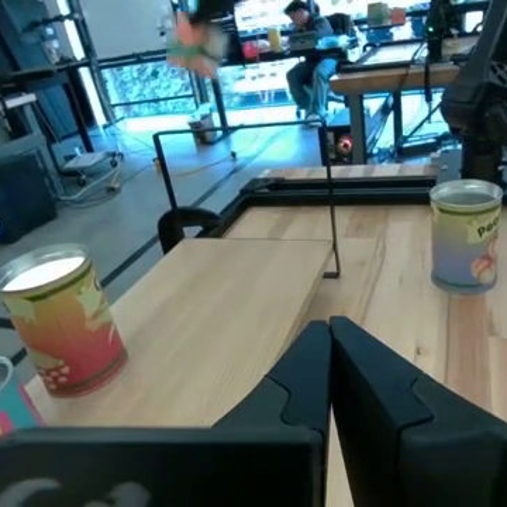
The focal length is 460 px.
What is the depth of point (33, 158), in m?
3.147
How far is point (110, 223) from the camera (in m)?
3.020
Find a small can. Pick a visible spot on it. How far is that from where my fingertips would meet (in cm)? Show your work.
Where the fingertips would meet: at (325, 337), depth: about 11.0 cm
Small can: at (465, 197), depth: about 45.9 cm
Ahead = object depth - fingertip depth = 45.9 - 11.0 = 34.9 cm
Right of the fingertips: about 17.4 cm
Down from the fingertips: about -7.9 cm
Total distance = sqrt(ahead^2 + right^2 + down^2) = sqrt(34.9^2 + 17.4^2 + (-7.9)^2) = 39.8 cm
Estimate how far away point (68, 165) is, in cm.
380.5
